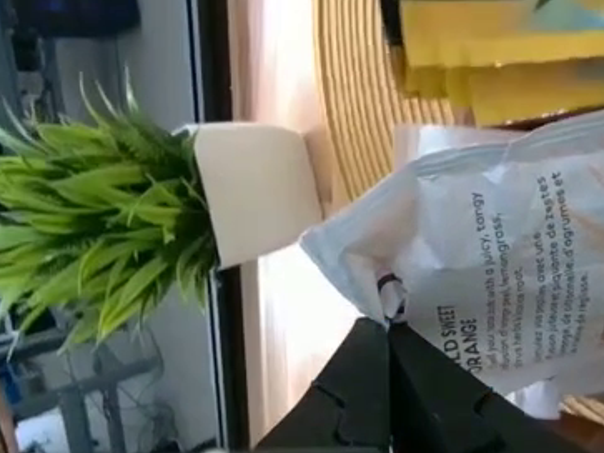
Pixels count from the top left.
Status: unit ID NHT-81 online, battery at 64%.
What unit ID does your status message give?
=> NHT-81
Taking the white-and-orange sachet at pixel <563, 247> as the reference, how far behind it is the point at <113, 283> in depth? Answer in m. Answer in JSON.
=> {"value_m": 0.13}
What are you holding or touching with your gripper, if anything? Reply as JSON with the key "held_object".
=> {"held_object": "white sachet with printed text"}
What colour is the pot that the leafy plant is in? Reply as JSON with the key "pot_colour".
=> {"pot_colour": "white"}
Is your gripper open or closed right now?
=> My gripper is closed.
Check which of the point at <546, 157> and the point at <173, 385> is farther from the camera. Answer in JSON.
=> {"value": "point at <173, 385>"}
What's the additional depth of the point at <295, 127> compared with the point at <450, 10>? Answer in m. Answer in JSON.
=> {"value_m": 0.20}
